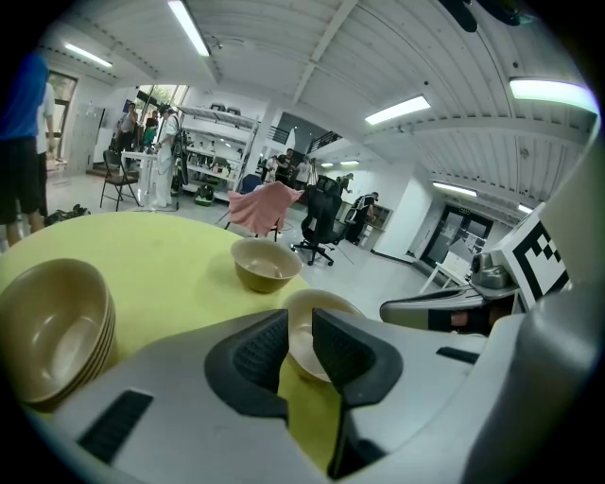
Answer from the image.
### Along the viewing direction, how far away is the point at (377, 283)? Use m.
Around 2.222 m.

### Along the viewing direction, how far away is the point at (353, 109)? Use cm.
About 234.1 cm from the camera.

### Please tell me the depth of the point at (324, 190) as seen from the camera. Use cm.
Estimated at 154.3 cm.

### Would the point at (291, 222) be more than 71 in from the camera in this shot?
Yes.

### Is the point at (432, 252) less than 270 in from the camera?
Yes.

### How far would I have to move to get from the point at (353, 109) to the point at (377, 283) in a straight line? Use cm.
354.1 cm or so.

